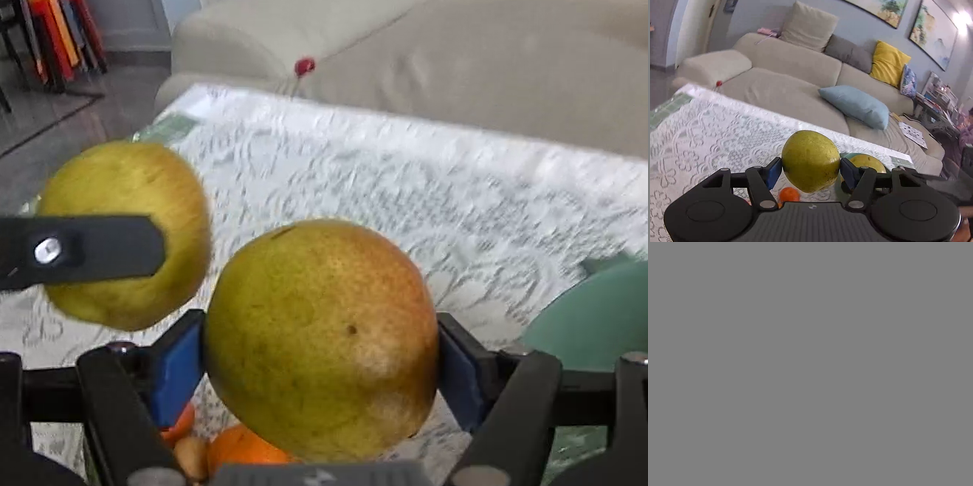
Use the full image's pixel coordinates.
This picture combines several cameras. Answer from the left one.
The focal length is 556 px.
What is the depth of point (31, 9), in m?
2.438
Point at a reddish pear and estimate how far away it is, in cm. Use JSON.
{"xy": [322, 340], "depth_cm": 10.8}
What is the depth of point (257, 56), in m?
0.915
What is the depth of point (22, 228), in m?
0.121
